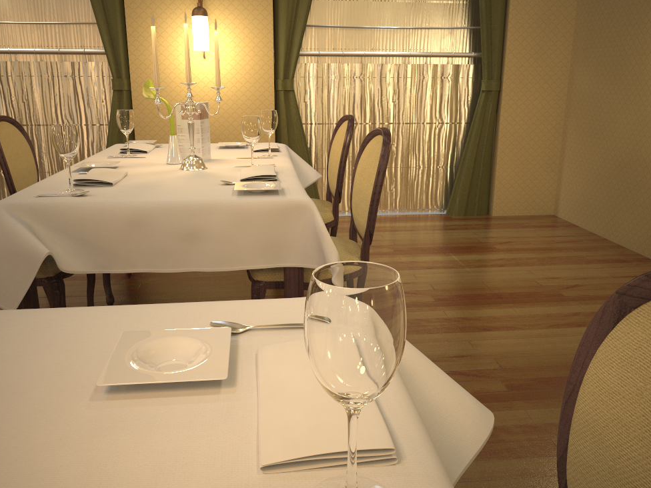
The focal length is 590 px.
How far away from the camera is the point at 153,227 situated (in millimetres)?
1929

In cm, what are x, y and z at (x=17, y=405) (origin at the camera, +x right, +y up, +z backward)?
(-37, -20, -72)

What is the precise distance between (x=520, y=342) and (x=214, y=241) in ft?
4.91

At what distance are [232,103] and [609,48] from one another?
281cm

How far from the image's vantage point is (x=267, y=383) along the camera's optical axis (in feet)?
2.48

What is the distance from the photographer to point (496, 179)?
5012 millimetres

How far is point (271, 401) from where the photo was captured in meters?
0.71

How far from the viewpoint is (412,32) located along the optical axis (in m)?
4.83

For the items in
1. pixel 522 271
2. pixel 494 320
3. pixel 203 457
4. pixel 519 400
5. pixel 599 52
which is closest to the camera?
pixel 203 457

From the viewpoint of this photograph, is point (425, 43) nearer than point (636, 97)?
No

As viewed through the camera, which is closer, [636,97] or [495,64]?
[636,97]

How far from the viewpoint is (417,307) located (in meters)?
3.06

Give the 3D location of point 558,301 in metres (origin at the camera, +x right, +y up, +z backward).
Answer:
(1.24, -0.31, -3.15)

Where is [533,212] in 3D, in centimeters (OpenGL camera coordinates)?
(180, 27, -513)

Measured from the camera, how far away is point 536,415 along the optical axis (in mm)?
2088

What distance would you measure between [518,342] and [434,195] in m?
2.65

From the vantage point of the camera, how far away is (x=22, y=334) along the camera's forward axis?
915mm

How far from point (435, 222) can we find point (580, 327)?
214 centimetres

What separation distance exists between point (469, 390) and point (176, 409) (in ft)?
5.70

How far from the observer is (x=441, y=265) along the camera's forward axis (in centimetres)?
374

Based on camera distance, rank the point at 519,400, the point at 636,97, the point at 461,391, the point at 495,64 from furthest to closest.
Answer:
the point at 495,64 → the point at 636,97 → the point at 519,400 → the point at 461,391

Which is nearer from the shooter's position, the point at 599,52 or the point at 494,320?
the point at 494,320

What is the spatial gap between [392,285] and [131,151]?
9.46 ft
